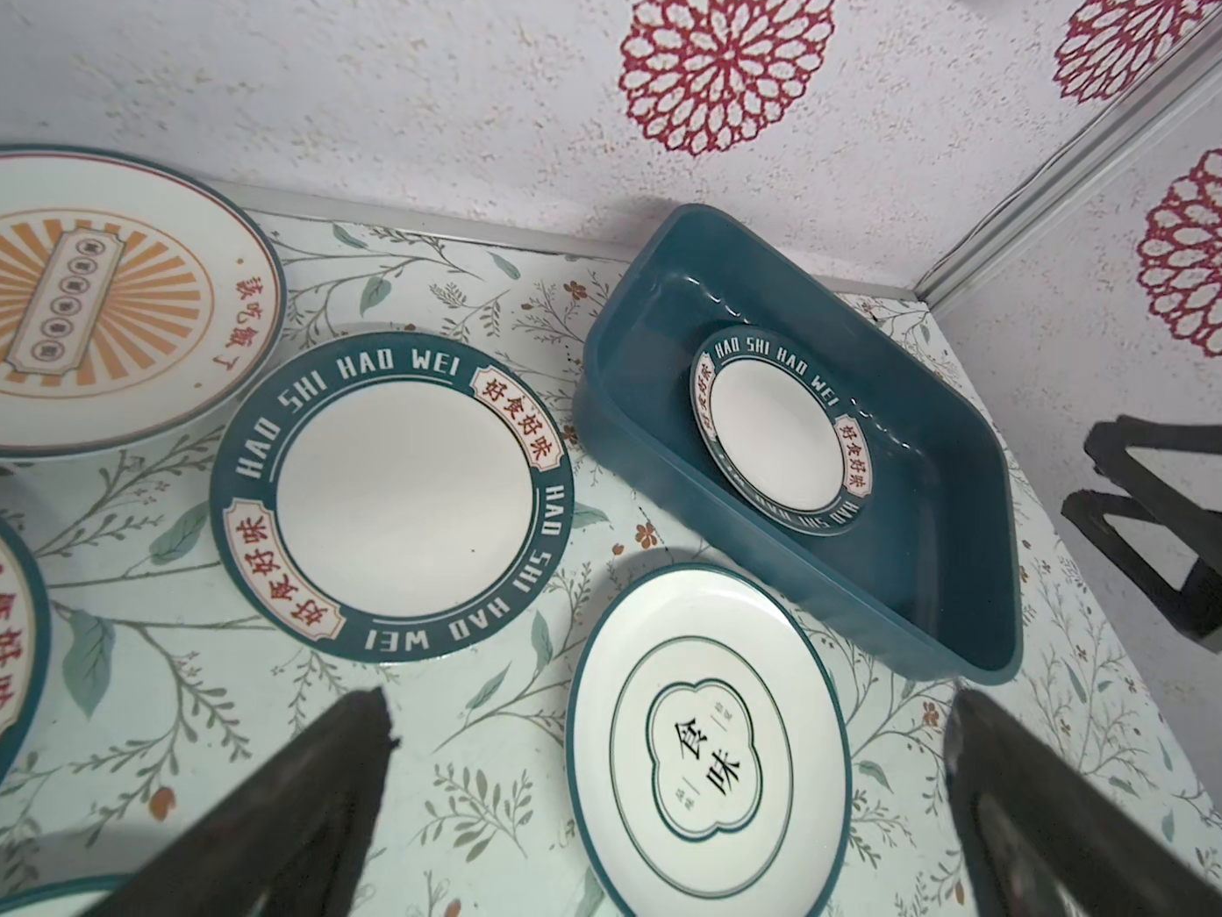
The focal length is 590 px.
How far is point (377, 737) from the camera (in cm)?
8.9
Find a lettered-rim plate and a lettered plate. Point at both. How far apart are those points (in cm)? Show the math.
Lettered-rim plate: pixel (354, 634), depth ≈ 27.4 cm
Lettered plate: pixel (395, 472), depth ≈ 33.3 cm
Difference in the image plane ≈ 6.3 cm
Depth difference = 33.3 - 27.4 = 5.9 cm
Total distance = √(difference in the image plane² + depth difference²) = √(6.3² + 5.9²) = 8.6 cm
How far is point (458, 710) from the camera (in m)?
0.291
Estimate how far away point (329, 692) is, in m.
0.271
